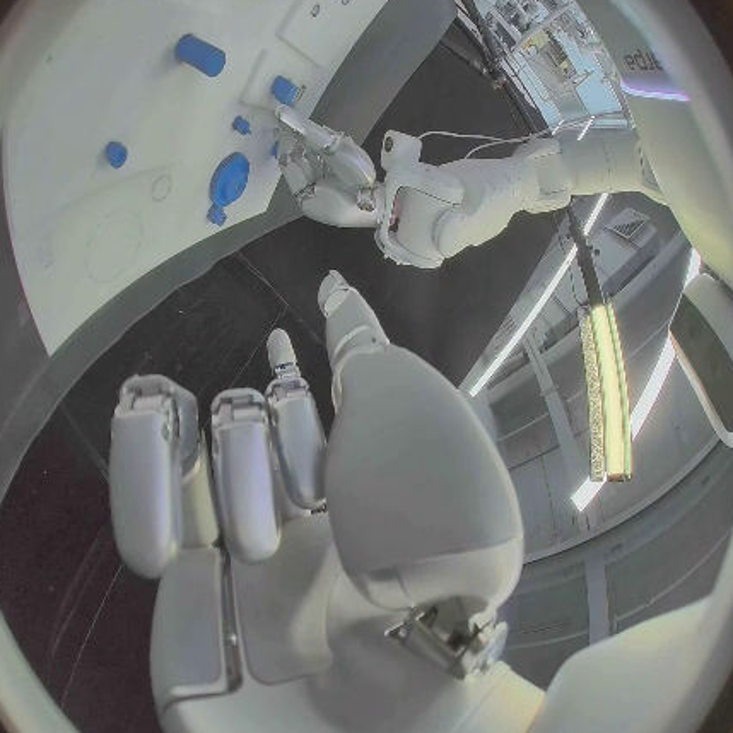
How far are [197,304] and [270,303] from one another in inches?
11.68

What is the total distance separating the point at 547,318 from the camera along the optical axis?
269.3cm

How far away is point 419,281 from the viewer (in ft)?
3.510

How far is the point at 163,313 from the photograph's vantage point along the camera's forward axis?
54.9 centimetres

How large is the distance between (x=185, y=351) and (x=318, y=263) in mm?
589

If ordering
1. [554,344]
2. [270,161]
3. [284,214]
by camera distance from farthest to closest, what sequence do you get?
[554,344], [284,214], [270,161]

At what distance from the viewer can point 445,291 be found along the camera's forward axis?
1.112 m

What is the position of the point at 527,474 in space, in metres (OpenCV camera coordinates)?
(1.914, 0.996, 2.246)

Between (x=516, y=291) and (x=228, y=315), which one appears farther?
(x=516, y=291)

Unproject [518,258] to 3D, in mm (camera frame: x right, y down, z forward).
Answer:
(891, -501, 1133)

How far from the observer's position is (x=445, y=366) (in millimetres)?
1232

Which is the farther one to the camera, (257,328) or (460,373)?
(460,373)

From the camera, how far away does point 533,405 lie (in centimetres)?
237.9

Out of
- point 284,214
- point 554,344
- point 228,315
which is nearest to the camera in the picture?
point 284,214

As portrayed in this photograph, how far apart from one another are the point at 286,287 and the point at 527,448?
286.7cm

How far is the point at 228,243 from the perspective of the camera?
0.336m

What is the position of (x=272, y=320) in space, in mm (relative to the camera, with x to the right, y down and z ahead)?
(-376, -151, 870)

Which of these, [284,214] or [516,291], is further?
[516,291]

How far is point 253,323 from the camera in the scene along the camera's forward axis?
2.671 ft

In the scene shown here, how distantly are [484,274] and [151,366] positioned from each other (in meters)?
1.483

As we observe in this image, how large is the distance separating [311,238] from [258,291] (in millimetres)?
278

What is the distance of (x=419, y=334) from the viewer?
115.3 cm

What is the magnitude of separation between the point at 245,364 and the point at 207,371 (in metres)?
0.143
